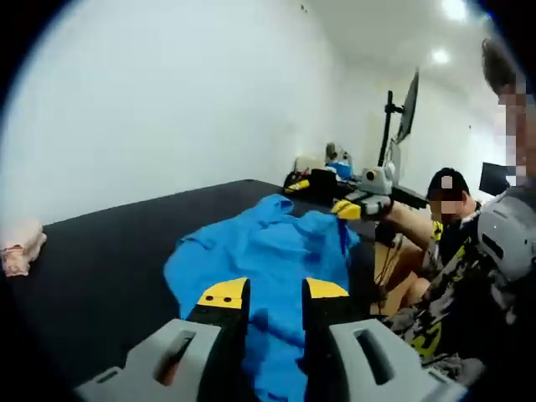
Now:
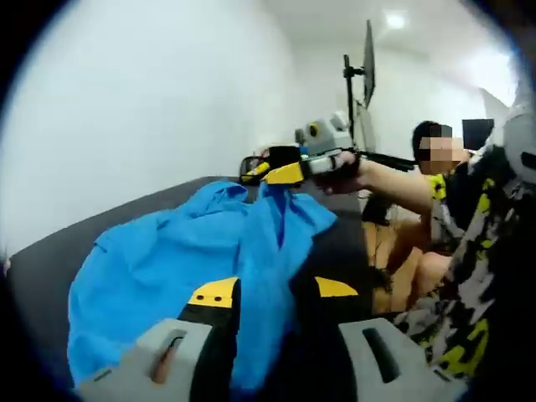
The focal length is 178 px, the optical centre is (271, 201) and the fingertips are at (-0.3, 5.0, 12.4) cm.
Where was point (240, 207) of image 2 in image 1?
[291, 220]
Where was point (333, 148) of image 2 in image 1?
[381, 194]
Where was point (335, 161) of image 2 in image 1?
[380, 205]
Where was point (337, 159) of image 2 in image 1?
[381, 203]
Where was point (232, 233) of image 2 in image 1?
[296, 242]
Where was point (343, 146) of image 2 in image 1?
[387, 193]
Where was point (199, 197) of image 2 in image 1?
[264, 208]
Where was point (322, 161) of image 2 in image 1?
[375, 206]
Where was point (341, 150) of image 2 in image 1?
[385, 196]
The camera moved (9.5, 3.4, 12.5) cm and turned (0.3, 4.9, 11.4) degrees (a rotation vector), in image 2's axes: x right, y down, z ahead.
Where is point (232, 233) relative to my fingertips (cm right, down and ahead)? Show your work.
Same point in image 1: (296, 242)
Lens distortion: small
Without the rotation = (296, 242) rotated by (-0.3, -4.9, -11.4) degrees = (288, 238)
Parallax in x = 288 - 232 = 56 px
Pixels from centre = 288 - 271 = 17 px
Depth = (focal length × move right - pixels from centre × move ahead) / parallax = (178 × 9.5 - 17 × 12.5) / 56 = (1691 - 212.5) / 56 = 1478.5 / 56 = 26.4 cm
Right of the camera ≈ -6.0 cm
Down from the camera ≈ 4.9 cm
From the fingertips = (right, down, depth) - fingertips = (-6.0, 4.9, 26.4) - (-0.3, 5.0, 12.4) = (-5.7, -0.1, 14.0) cm
Would closing now pinch that exact spot? no
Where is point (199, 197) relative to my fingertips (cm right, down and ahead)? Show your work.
Same point in image 1: (264, 208)
Lens distortion: too large to triangulate
Estimated depth ≈ 34.1 cm
Right of the camera ≈ -14.7 cm
Down from the camera ≈ -0.9 cm
From the fingertips = (right, down, depth) - fingertips = (-14.7, -0.9, 34.1) - (-0.3, 5.0, 12.4) = (-14.4, -5.9, 21.7) cm
Would closing now pinch that exact spot? no
